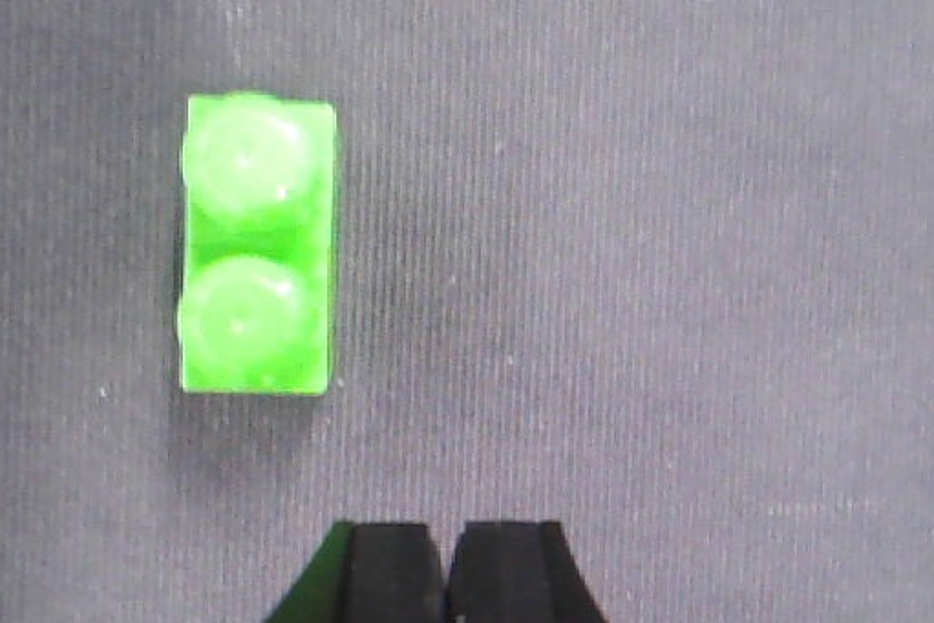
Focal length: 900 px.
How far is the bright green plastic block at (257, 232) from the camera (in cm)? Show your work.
Physical span ≈ 6.1 cm
Edge pixels: (253, 391), (261, 95)
Span in pixels = √((261 − 253)² + (391 − 95)²) = 296 px
Depth = focal length × physical span / span in pixels = 900 × 6.1 / 296 = 18.5 cm
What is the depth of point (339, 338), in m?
0.232
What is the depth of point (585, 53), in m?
0.228
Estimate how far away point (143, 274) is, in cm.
22.8
